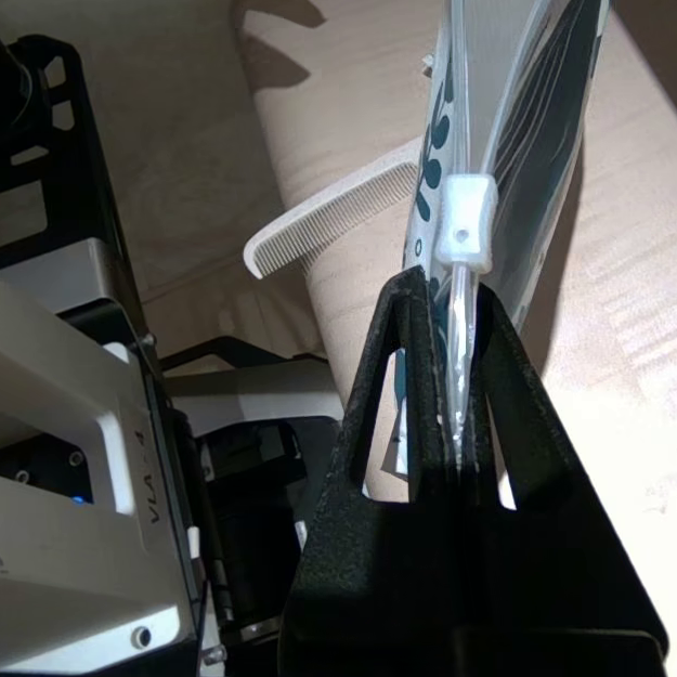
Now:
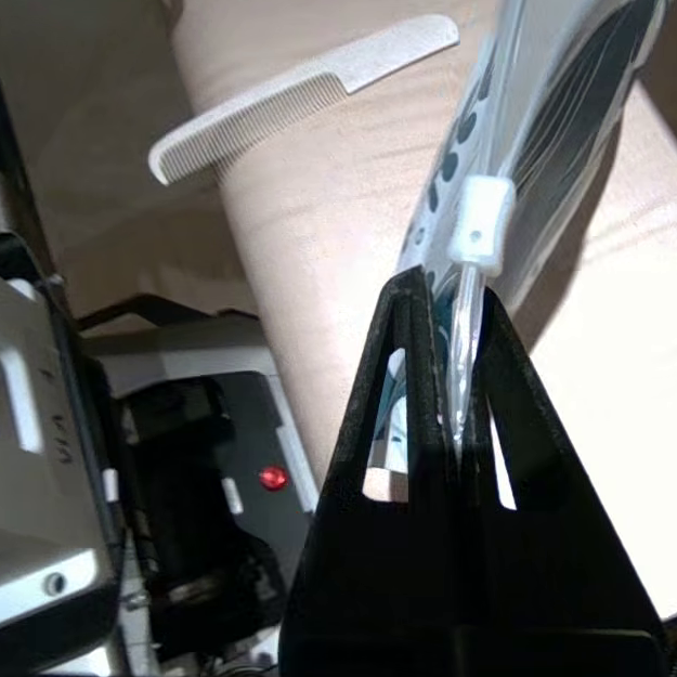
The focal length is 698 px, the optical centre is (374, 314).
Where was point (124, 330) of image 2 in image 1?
[204, 371]
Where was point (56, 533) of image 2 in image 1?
[145, 593]
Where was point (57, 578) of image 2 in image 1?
[144, 632]
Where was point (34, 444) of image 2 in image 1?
[127, 506]
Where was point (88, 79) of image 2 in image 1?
[176, 124]
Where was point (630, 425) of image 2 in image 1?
out of view
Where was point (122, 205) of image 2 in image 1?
[206, 244]
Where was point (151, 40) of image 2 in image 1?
[236, 86]
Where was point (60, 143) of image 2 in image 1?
[149, 184]
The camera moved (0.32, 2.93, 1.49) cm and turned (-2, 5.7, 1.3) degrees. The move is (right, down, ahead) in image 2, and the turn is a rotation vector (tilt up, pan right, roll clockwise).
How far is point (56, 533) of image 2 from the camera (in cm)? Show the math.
In image 1: (145, 593)
Lens distortion: small
Corrected for the turn = (145, 593) rotated by (2, -5.7, -1.3) degrees = (75, 581)
Parallax in y = 581 − 533 = 48 px
Pixels from centre = 581 − 314 = 267 px
Depth = (focal length × move down − pixels from centre × move ahead) ÷ parallax = (698 × 2.93 − 267 × 1.49) ÷ 48 = (2045.14 − 397.83) ÷ 48 = 1647.31 ÷ 48 = 34.3 cm
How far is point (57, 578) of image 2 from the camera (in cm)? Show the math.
In image 1: (144, 632)
Lens distortion: small
Corrected for the turn = (144, 632) rotated by (2, -5.7, -1.3) degrees = (76, 620)
Parallax in y = 620 − 578 = 42 px
Pixels from centre = 620 − 314 = 306 px
Depth = (focal length × move down − pixels from centre × move ahead) ÷ parallax = (698 × 2.93 − 306 × 1.49) ÷ 42 = (2045.14 − 455.94) ÷ 42 = 1589.2 ÷ 42 = 37.8 cm
